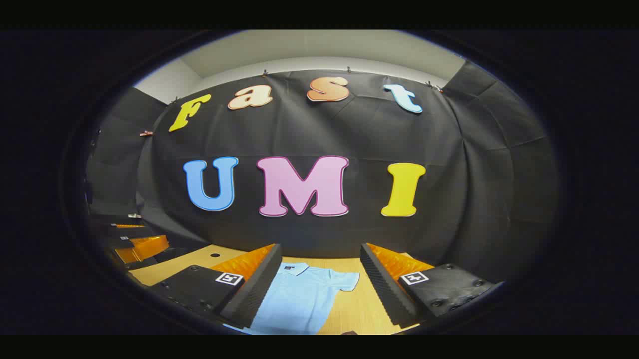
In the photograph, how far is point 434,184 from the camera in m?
0.581

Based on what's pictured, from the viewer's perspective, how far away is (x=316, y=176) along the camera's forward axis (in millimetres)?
584

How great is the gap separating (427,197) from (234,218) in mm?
944

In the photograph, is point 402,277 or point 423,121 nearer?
point 402,277

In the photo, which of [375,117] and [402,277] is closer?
[402,277]

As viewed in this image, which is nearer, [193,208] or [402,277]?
[402,277]

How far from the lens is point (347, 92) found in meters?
0.517

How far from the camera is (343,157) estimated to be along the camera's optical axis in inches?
22.48

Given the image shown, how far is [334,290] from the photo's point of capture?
0.451 meters

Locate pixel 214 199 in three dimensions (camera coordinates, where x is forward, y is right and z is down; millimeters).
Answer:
(596, -510, 42)

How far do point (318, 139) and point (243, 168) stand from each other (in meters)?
0.344

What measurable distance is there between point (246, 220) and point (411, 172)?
78.6 centimetres

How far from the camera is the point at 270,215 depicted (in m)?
0.619

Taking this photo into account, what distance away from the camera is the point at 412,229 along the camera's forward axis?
636 mm

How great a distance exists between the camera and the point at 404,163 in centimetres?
56.7

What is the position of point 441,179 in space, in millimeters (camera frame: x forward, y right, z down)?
(570, 624, -72)

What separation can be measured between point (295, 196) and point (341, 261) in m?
0.438

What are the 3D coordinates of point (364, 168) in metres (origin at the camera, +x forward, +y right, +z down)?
(0.580, 0.176, -0.103)

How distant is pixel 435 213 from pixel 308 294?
29.20 inches

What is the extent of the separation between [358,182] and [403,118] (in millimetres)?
421

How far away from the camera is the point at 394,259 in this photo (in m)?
0.101
